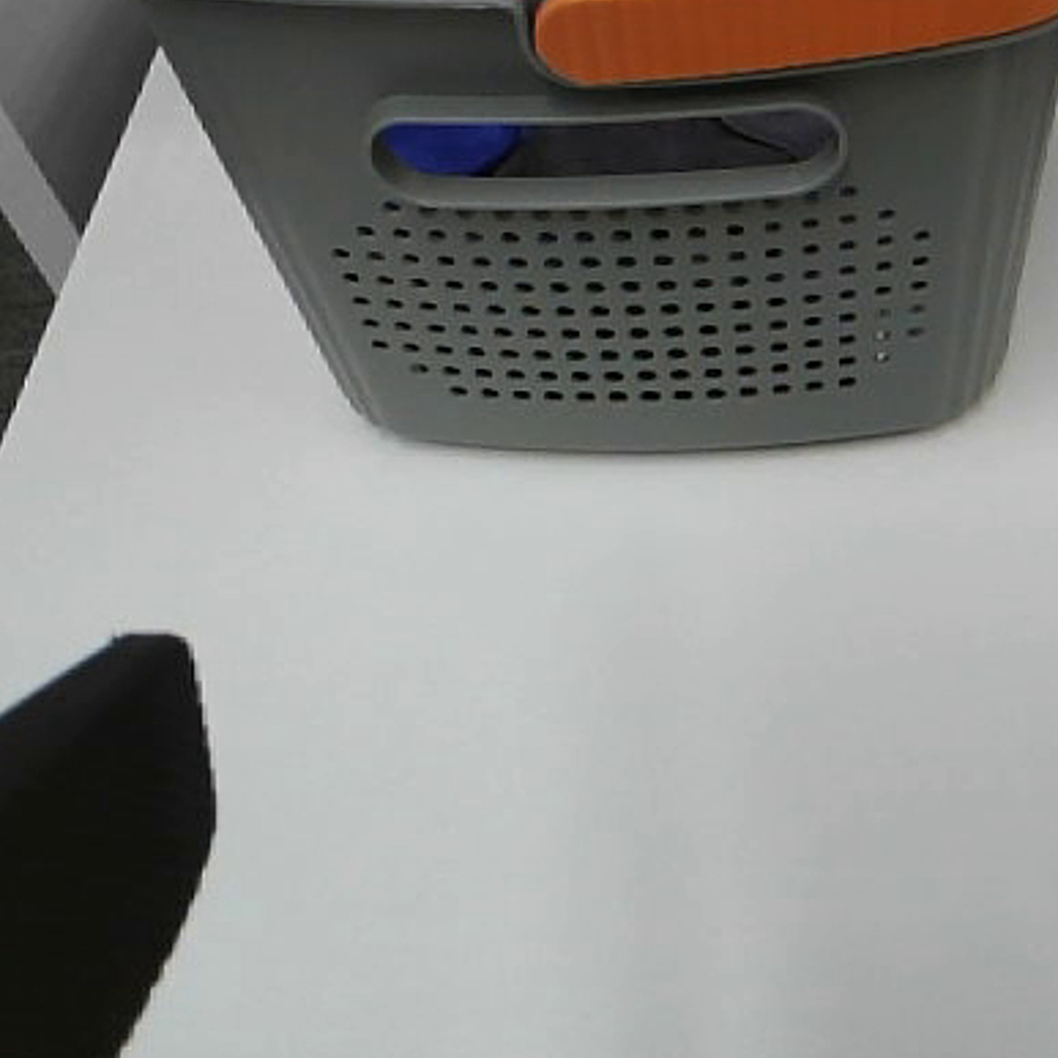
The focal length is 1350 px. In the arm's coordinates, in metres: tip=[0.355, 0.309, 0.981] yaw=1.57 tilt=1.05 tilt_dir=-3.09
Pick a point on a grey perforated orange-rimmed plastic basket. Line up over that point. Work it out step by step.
Grey perforated orange-rimmed plastic basket: at (821, 296)
Going straight down, the gripper lands: below the image
Offset right in the image ≈ 0.019 m
Offset up in the image ≈ 0.207 m
Image right, in the arm's axes = (cos(yaw), sin(yaw)) = (cos(1.57), sin(1.57)) = (0.001, 1.000)
Image up, in the arm's axes = (-sin(yaw), cos(yaw)) = (-1.000, 0.001)
Move = offset right × image right + offset up × image up = 0.019 × (0.001, 1.000) + 0.207 × (-1.000, 0.001) = (-0.207, 0.019) m
Goal = tip + move = (0.355, 0.309) + (-0.207, 0.019) = (0.148, 0.328) m
Length of the move = √((-0.207)² + 0.019²) = 0.208 m
Already lined up (within 0.02 m)? 0.208 ≥ 0.02, so no
